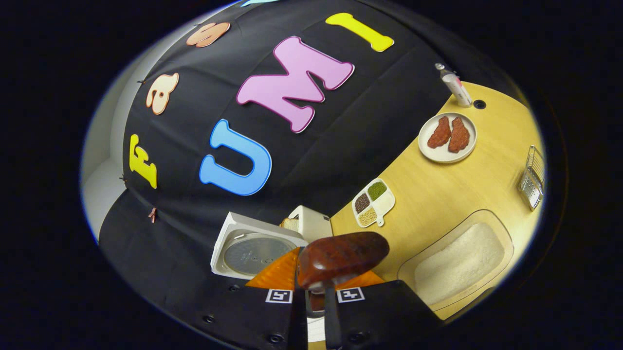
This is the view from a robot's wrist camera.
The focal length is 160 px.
Estimate the camera's range to the spot at column 439, row 206.
a. 294 mm
b. 598 mm
-> a
Estimate the camera's range to the lid @ column 253, row 253.
a. 646 mm
b. 147 mm
c. 70 mm
d. 308 mm
-> d
Estimate the camera's range to the spot at column 285, row 191.
a. 667 mm
b. 1183 mm
c. 2098 mm
-> a
Estimate the camera's range to the spot at column 308, row 271.
a. 64 mm
b. 134 mm
-> a
Estimate the camera's range to the spot at column 194, row 168.
a. 265 mm
b. 558 mm
-> b
Estimate the camera's range to the spot at column 415, row 142.
a. 469 mm
b. 252 mm
-> a
